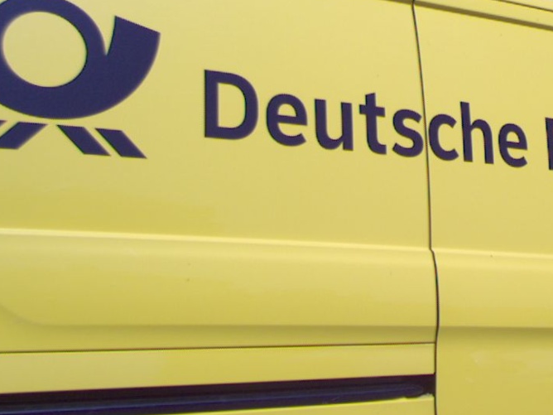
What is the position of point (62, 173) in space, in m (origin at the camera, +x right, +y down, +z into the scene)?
(-0.37, -0.06, 1.58)

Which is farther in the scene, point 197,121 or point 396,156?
point 197,121

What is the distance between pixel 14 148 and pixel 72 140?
93 millimetres

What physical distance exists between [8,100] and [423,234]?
0.76 m

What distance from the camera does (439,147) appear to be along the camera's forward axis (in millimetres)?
1689

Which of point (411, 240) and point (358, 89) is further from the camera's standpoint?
point (411, 240)

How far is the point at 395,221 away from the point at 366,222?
0.07 meters

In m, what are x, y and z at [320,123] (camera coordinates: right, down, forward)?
(0.08, -0.14, 1.47)

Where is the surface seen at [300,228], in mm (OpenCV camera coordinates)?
(48, 35, 1461)

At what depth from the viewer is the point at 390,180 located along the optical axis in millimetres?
1429

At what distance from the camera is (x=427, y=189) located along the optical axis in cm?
168

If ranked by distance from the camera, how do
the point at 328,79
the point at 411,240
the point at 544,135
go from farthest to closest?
the point at 544,135
the point at 411,240
the point at 328,79

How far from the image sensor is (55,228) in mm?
1568

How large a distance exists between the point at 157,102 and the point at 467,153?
0.72m

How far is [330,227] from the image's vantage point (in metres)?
1.45

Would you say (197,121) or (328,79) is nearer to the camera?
(328,79)

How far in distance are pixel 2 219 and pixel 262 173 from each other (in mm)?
496

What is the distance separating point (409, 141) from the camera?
5.49 ft

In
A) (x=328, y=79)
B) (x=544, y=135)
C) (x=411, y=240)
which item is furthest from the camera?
(x=544, y=135)

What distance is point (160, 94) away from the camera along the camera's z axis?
5.51 feet

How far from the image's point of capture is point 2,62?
5.12 feet

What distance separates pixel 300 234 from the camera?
1.49 m

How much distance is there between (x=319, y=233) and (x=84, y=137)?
46 centimetres
